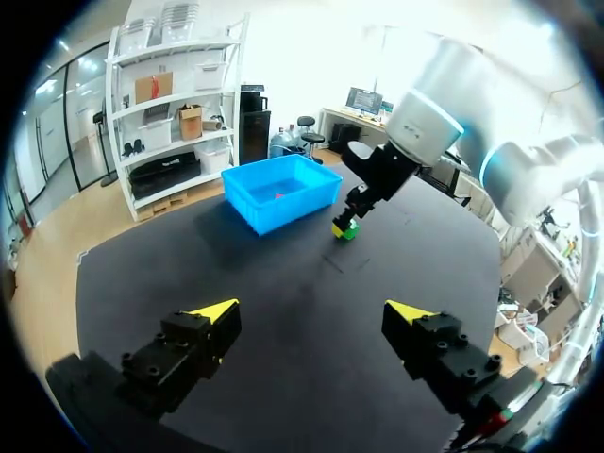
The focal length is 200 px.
Along the optical axis, the point at <400, 91> lies beyond the point at <419, 236> by 78.2 inches.
The camera sees the point at <322, 125> at a depth of 106.1 inches.
In this image, the depth of the point at <195, 130> is roughly 49.2 inches.
Measured from the camera, the point at <172, 106> is 46.0 inches away.
